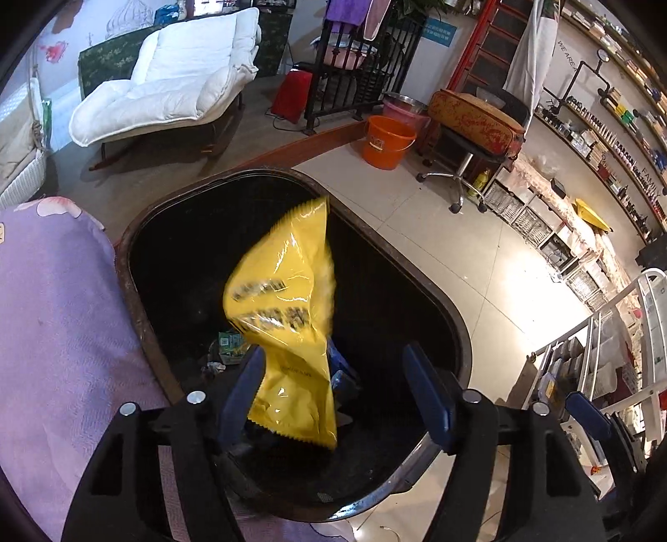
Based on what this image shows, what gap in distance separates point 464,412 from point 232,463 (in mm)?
118

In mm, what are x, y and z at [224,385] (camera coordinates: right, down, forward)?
(-38, 36, 77)

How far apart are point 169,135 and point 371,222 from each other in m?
1.174

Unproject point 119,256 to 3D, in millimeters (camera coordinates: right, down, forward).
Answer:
(-174, -19, 151)

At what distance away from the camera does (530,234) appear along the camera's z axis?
1367 millimetres

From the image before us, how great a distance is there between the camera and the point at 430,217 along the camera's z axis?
1247mm

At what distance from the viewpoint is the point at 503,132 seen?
86.8 centimetres

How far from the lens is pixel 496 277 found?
1.110 meters

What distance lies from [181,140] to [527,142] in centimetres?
213.7

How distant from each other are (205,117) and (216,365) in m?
0.822

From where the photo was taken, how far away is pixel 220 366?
37.3cm

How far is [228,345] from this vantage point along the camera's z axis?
1.257ft

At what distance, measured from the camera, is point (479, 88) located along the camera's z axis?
1.016 m

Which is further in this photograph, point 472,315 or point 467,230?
point 467,230

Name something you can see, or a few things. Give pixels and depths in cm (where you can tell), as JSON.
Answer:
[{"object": "white lounge chair", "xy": [167, 100], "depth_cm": 60.3}, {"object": "yellow snack bag", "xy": [288, 329]}, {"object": "purple flowered cloth", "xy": [54, 317]}, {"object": "dark brown trash bin", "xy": [448, 304], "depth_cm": 20.0}]

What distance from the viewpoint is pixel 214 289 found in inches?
13.03

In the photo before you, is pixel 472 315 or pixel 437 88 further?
pixel 437 88

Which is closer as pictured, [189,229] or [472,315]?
[189,229]
